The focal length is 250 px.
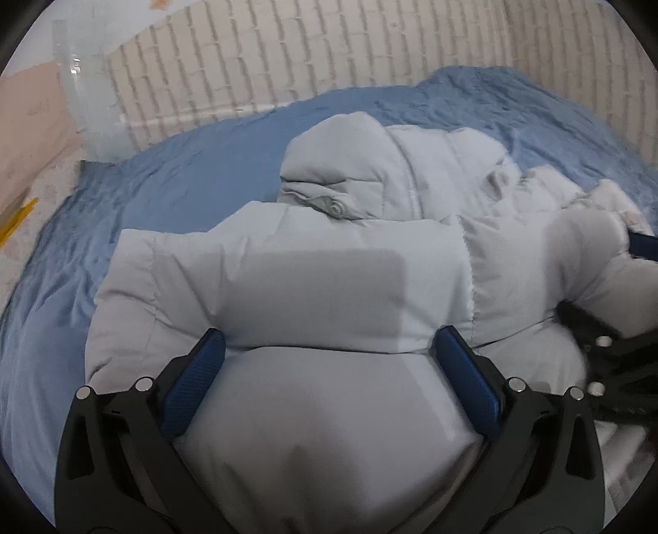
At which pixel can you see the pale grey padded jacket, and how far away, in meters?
(329, 255), 0.101 meters

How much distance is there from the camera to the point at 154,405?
2.18 inches

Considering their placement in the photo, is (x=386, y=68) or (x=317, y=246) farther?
(x=386, y=68)

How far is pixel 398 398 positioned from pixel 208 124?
1.006m

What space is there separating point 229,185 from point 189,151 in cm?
39.6

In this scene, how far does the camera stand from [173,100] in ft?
2.308

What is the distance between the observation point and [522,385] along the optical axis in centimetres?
5.6

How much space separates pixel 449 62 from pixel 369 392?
1.216 m

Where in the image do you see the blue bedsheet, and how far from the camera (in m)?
(185, 193), 0.344 m

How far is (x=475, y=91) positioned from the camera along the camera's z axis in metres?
0.598

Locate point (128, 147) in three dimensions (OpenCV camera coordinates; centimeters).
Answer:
(-88.9, -51.3, 76.6)

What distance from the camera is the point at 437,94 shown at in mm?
604

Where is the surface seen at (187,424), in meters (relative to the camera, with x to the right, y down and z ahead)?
(-0.048, 0.055, 0.063)

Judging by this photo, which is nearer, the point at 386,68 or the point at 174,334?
the point at 174,334

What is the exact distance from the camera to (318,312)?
99 millimetres

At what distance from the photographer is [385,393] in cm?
7.8

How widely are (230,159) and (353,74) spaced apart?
69.6cm

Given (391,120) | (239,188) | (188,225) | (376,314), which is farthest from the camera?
(391,120)

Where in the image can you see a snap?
(337, 206)

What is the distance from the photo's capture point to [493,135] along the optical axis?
345 mm
